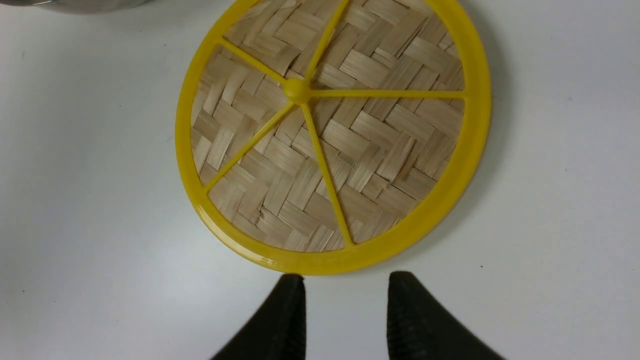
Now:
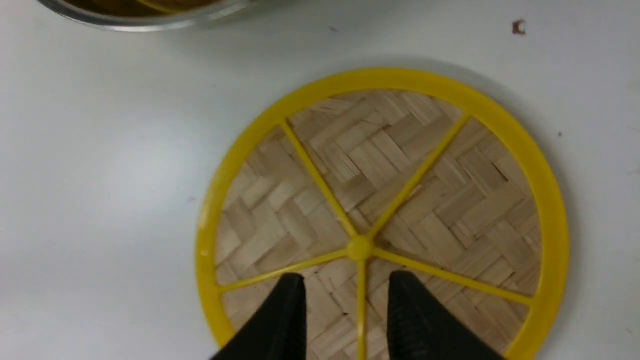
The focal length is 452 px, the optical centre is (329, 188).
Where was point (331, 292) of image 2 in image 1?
[290, 144]
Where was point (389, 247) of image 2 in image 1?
[324, 88]
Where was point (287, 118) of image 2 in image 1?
[222, 35]
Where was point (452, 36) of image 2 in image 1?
out of view
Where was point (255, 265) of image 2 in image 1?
[226, 153]
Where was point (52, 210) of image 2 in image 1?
[61, 193]
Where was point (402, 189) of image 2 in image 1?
[323, 41]
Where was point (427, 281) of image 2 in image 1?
[363, 106]
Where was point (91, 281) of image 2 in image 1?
[104, 237]
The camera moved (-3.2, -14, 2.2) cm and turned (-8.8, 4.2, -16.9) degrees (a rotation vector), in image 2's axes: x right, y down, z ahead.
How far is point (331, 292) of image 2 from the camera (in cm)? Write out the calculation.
Match in image 1: (290, 144)
Lens distortion: small
With the camera's turn undone = (290, 144) rotated by (8.8, -4.2, 16.9) degrees = (281, 58)
Disparity in y = 58 − 292 = -234 px
Pixels from centre = 58 − 188 = -130 px
Depth = (focal length × move down − pixels from centre × move ahead) ÷ disparity = (452 × (-14) − (-130) × 2.2) ÷ (-234) = (-6328 − (-286)) ÷ (-234) = -6042 ÷ (-234) = 25.8 cm
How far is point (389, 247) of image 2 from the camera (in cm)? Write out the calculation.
Match in image 1: (324, 88)
Lens distortion: small
With the camera's turn undone = (324, 88) rotated by (8.8, -4.2, 16.9) degrees = (331, 11)
Disparity in y = 11 − 247 = -236 px
Pixels from centre = 11 − 188 = -177 px
Depth = (focal length × move down − pixels from centre × move ahead) ÷ disparity = (452 × (-14) − (-177) × 2.2) ÷ (-236) = (-6328 − (-389.4)) ÷ (-236) = -5938.6 ÷ (-236) = 25.2 cm
